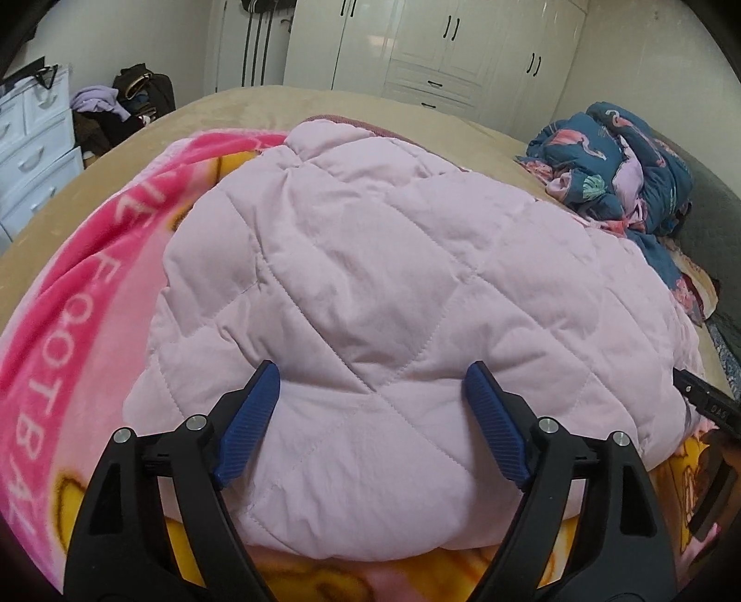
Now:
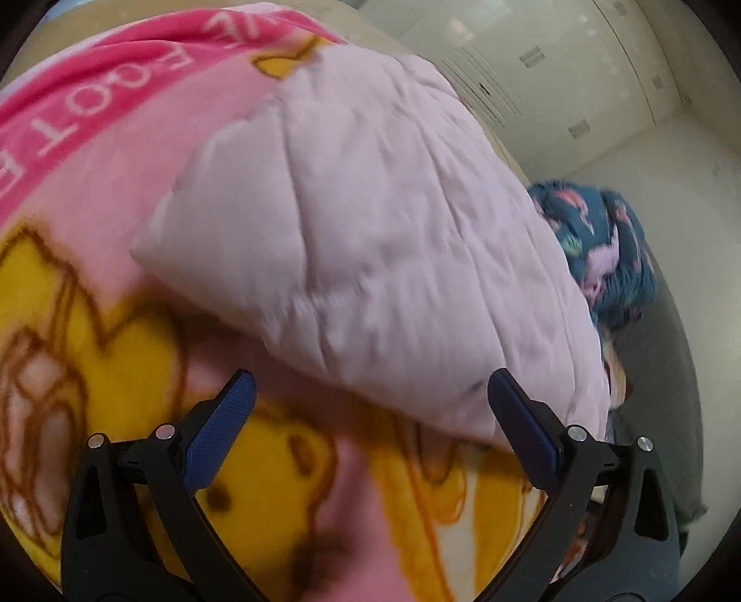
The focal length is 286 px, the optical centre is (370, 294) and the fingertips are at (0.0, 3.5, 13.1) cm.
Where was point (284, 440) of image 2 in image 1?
[312, 588]
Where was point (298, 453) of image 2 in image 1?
[329, 595]
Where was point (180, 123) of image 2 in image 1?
[131, 341]
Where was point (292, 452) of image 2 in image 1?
[323, 595]
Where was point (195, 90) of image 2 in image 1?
[133, 296]
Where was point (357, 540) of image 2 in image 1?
out of view
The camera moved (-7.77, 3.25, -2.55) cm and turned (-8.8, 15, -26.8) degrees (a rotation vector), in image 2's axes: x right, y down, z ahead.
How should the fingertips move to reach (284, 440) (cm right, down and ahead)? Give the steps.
In image 1: (312, 588)
Lens distortion: too large to triangulate
Depth ≈ 11.6 cm
Right of the camera ≈ -4.0 cm
Down from the camera ≈ 6.7 cm
Offset = (right, down, depth) − fingertips = (-4.0, 6.7, 11.6) − (0.0, 3.5, 13.1) = (-4.0, 3.2, -1.5) cm
If I closed now, would that point be between the fingertips? no
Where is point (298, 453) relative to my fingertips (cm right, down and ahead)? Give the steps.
In image 1: (329, 595)
Lens distortion: too large to triangulate
Depth ≈ 11.7 cm
Right of the camera ≈ -3.4 cm
Down from the camera ≈ 7.5 cm
Offset = (right, down, depth) − fingertips = (-3.4, 7.5, 11.7) − (0.0, 3.5, 13.1) = (-3.4, 4.0, -1.4) cm
If I closed now, would that point be between the fingertips? no
